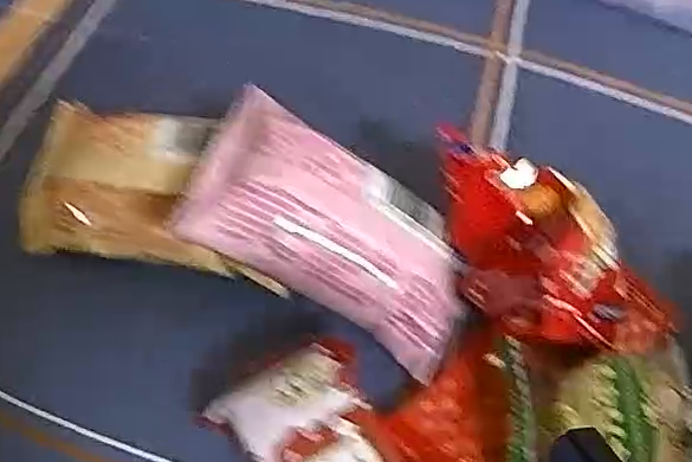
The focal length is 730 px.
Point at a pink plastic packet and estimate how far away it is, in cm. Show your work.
Position in the image: (288, 204)
Opposite edges: (205, 154), (458, 305)
Apparent span = sqrt((458 - 205)^2 + (305 - 154)^2) = 295 px
Real span: about 9.3 cm
Depth = focal length * real span / apparent span = 730 * 9.3 / 295 = 23.0 cm
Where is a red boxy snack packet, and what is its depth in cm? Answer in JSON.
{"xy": [537, 241], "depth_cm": 20.9}
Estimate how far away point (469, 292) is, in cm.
22.7
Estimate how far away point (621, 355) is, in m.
0.204
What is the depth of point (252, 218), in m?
0.210
